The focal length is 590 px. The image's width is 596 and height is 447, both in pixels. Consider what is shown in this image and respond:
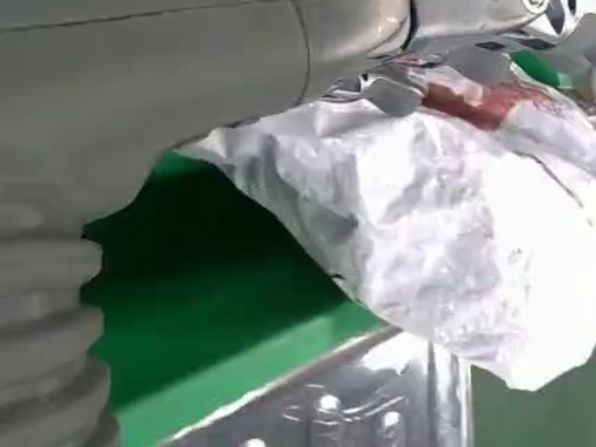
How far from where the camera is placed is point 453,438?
1.085ft

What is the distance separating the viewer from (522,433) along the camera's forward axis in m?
0.513

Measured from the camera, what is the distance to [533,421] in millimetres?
527

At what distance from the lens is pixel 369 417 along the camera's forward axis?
288 mm

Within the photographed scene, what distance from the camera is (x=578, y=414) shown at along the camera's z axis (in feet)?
1.992

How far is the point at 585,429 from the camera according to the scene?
0.631m

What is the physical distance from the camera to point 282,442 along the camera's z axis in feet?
0.819

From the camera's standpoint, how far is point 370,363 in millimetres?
283
